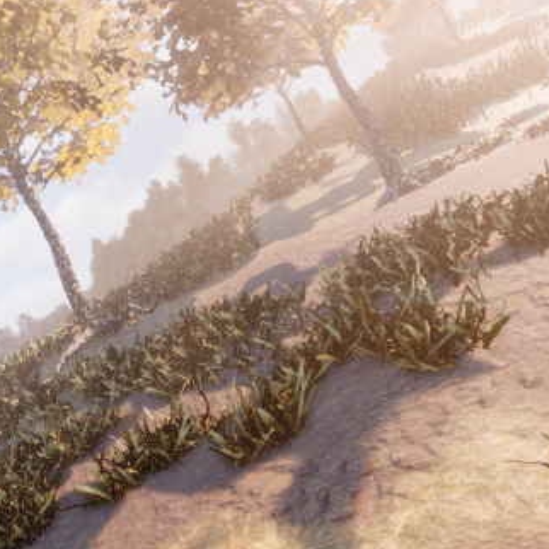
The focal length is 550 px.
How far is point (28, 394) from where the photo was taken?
18.6 meters

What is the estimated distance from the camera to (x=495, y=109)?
1153 inches

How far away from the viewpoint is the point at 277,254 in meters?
23.8

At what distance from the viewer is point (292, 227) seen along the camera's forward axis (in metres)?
27.2

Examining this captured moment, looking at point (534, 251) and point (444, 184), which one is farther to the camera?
point (444, 184)

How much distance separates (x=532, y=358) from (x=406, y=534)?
3661 millimetres

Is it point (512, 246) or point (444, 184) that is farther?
point (444, 184)

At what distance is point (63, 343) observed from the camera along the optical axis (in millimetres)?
25502

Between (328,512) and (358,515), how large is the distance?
1.43ft

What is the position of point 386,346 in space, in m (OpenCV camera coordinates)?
(1.87, 1.26, 9.85)

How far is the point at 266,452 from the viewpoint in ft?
29.8

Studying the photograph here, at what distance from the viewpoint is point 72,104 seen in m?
22.6

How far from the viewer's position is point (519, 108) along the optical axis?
1080 inches

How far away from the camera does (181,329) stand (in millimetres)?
17291

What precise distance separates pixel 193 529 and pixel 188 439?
2537 mm

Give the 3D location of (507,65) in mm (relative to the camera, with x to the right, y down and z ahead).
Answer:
(13119, -12066, 33209)

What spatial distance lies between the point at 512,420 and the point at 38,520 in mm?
8201

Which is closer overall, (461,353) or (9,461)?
(461,353)

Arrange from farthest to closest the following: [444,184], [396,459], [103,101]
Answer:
[103,101] > [444,184] > [396,459]

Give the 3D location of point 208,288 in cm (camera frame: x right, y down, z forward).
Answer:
(-302, 63, 2379)

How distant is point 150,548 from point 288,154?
37.0 m

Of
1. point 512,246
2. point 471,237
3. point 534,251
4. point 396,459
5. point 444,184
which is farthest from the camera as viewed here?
point 444,184

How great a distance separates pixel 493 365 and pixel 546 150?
1315 centimetres
